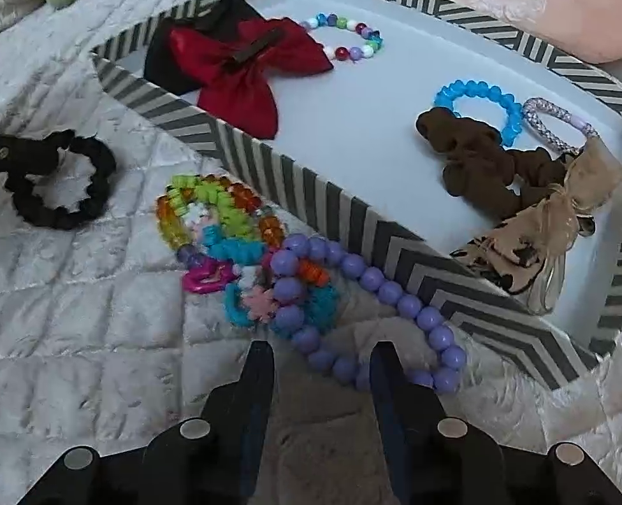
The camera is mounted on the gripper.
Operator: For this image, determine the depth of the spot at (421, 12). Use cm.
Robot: 27.3 centimeters
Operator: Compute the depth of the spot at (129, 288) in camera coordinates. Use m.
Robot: 0.151 meters
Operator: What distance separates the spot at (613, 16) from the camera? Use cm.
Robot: 23.5 centimeters
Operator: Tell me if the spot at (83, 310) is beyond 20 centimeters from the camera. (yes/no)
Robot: no
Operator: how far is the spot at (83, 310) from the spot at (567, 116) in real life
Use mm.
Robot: 305 millimeters
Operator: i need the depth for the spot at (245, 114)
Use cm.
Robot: 19.1 centimeters
